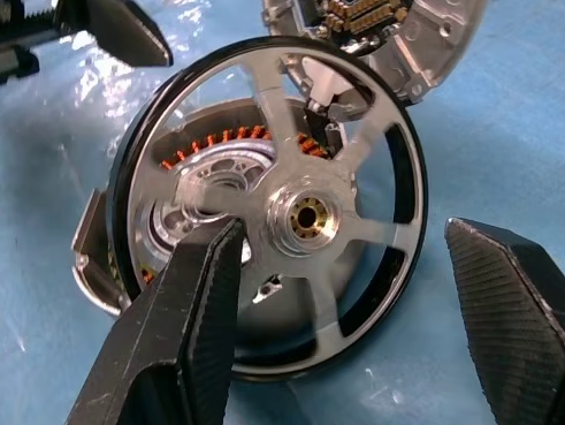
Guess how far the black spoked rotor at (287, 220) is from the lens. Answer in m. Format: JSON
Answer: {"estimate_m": 0.106}
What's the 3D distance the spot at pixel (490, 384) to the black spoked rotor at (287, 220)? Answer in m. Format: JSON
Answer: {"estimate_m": 0.052}
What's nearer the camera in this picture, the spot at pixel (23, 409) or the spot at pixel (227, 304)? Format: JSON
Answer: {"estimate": "spot at pixel (227, 304)"}
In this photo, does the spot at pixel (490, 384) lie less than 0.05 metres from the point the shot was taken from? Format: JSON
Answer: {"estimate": false}
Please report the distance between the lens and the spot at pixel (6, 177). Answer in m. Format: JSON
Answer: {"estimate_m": 0.251}
